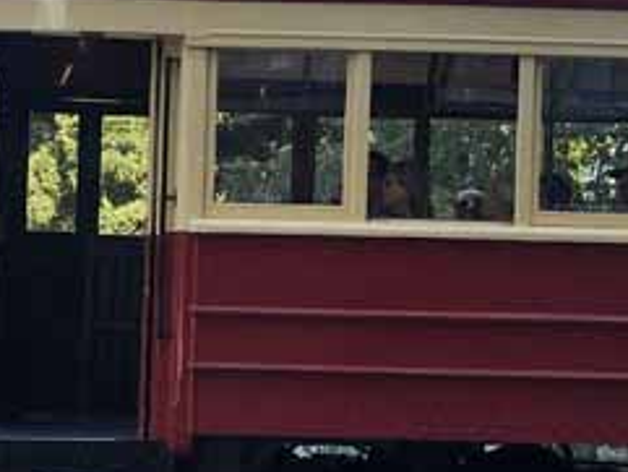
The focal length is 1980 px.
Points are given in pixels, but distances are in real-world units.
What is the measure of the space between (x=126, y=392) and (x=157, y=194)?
118 cm

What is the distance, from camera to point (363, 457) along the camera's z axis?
9521mm

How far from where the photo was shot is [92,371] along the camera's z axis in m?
10.3

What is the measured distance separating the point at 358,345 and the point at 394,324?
20cm

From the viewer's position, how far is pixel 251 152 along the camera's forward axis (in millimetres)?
9398

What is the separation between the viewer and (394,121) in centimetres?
936

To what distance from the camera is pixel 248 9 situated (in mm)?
9377

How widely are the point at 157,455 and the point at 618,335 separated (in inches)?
87.2

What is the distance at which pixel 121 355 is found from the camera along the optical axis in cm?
1025

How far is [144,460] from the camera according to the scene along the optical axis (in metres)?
9.25

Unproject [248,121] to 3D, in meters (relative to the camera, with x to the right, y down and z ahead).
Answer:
(-0.31, -0.54, 9.39)

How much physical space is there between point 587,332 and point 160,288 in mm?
2008

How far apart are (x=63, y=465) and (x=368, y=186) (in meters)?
1.93

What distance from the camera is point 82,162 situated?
1062cm

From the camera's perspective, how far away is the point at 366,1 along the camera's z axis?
935 centimetres

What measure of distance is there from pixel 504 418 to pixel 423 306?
0.64 m

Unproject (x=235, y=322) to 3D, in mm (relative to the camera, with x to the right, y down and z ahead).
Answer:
(-365, 400, 9270)

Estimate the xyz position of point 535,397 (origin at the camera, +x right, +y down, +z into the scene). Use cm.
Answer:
(102, 75, 932)
